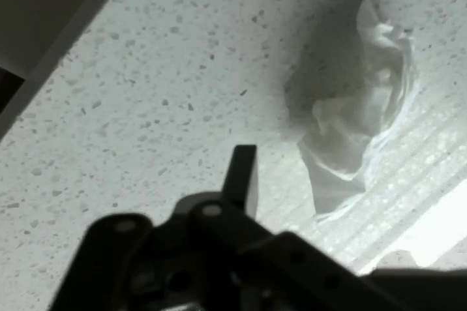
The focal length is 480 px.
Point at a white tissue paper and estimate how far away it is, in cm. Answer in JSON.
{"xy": [349, 133], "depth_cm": 20.9}
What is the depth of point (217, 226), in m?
0.108
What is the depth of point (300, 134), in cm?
25.3
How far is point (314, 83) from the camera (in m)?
0.236
